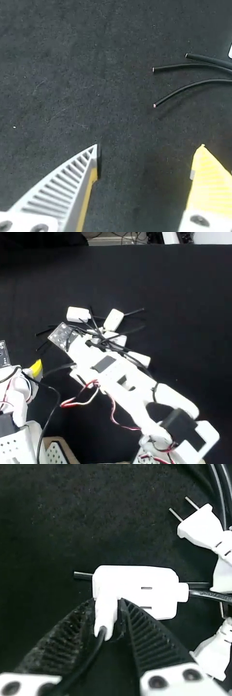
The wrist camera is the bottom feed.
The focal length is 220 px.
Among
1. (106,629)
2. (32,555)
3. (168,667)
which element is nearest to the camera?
(168,667)

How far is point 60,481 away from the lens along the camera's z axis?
0.442 feet

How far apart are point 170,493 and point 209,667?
110 mm

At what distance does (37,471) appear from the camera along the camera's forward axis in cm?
13.4

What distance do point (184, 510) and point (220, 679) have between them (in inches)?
4.17

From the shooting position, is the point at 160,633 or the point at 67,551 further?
the point at 67,551

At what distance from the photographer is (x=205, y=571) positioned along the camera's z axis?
0.463 feet

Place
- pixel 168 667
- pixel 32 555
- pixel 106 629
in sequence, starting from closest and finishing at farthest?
pixel 168 667
pixel 106 629
pixel 32 555

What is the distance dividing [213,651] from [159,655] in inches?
2.45

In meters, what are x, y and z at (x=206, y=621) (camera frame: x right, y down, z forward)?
(0.060, 0.027, 0.144)

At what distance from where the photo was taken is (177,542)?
0.457ft

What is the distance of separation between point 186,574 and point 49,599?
89 millimetres

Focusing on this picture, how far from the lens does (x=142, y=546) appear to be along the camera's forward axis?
5.47 inches

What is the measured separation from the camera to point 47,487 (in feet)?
0.443

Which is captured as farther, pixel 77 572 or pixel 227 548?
pixel 77 572

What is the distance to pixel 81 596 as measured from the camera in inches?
5.53

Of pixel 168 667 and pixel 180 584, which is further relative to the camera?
pixel 180 584

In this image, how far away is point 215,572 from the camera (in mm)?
129

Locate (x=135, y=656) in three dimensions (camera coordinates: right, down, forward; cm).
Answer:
(0.8, 3.0, 8.8)

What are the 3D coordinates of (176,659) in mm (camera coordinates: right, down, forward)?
(23, 31, 85)

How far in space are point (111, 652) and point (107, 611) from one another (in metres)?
0.034

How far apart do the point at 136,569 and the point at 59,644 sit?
0.057m

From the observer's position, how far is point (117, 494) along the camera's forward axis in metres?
0.136
